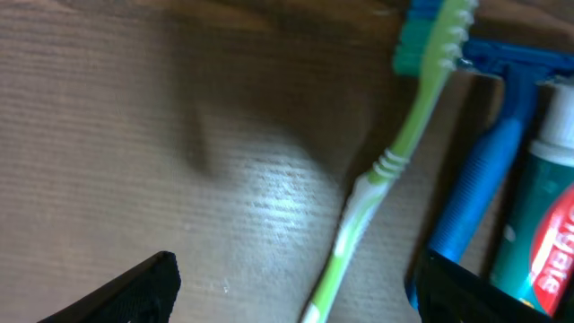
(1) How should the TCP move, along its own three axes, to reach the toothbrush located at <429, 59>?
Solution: right: 47 millimetres, up: 60 millimetres and forward: 31 millimetres
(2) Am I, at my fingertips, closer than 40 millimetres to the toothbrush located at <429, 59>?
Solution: no
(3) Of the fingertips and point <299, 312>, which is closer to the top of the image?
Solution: the fingertips
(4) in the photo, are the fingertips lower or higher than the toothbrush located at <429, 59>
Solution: lower
